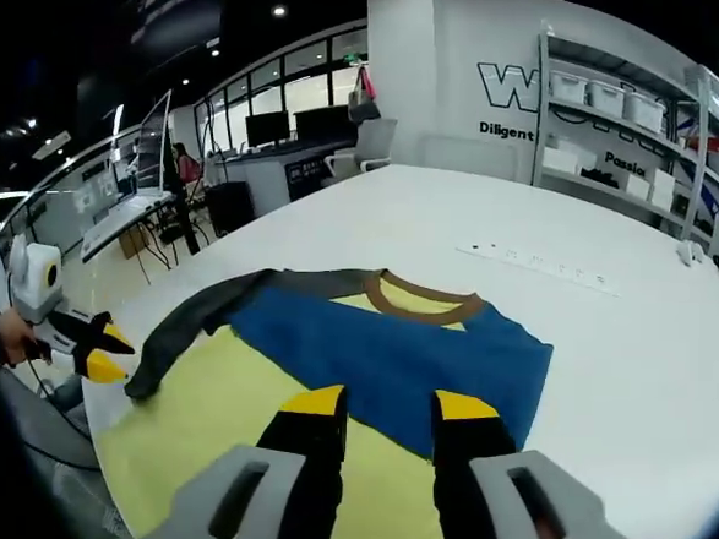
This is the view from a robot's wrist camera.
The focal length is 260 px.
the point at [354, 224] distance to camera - 0.50 m
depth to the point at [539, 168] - 1.42 m
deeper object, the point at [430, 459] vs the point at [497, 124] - the point at [497, 124]
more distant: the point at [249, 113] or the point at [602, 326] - the point at [249, 113]
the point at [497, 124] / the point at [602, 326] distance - 2.46 m
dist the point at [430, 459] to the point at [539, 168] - 1.99 m
